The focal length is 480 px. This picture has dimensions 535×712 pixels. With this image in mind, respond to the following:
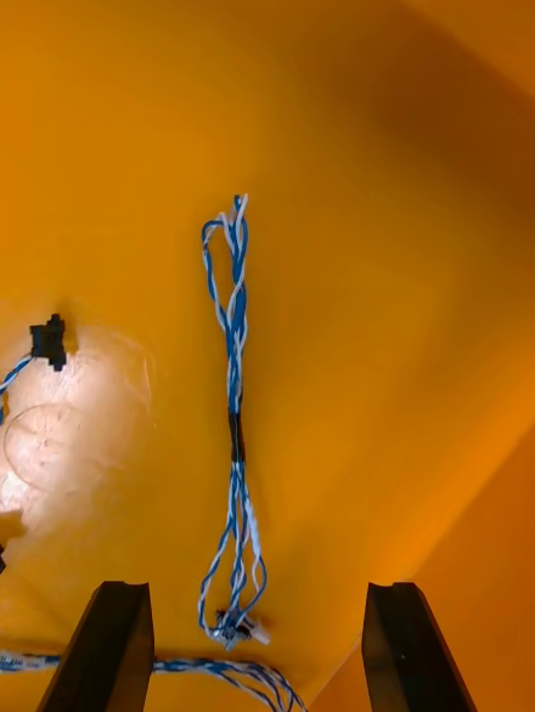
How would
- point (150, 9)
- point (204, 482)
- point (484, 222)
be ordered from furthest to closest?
1. point (204, 482)
2. point (484, 222)
3. point (150, 9)

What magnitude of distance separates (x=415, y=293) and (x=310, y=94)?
0.201 ft

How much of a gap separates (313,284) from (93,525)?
0.355 feet

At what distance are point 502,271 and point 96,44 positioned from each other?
0.409 feet

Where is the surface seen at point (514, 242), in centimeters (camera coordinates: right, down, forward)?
(7.2, -3.3, 13.9)

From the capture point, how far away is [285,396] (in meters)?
0.150

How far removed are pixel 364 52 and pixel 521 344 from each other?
3.75 inches

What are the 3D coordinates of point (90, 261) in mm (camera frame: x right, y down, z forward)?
(-49, -26, 133)

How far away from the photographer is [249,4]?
0.382 feet

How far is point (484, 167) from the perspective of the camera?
0.132 meters

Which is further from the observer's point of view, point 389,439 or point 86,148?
point 389,439

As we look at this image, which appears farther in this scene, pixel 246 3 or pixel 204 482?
pixel 204 482

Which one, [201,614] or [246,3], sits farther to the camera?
[201,614]

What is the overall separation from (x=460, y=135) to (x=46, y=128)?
108 mm

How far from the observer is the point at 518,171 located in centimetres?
13.3

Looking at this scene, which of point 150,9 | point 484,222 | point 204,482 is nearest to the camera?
point 150,9

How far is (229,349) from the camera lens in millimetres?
141

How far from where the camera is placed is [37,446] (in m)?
0.149

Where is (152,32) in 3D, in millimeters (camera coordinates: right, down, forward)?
(-28, -79, 117)

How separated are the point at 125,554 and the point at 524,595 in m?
0.127

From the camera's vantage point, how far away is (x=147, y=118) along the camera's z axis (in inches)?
4.83

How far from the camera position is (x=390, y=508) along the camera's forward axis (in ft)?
0.544

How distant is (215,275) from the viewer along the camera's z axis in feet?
0.446
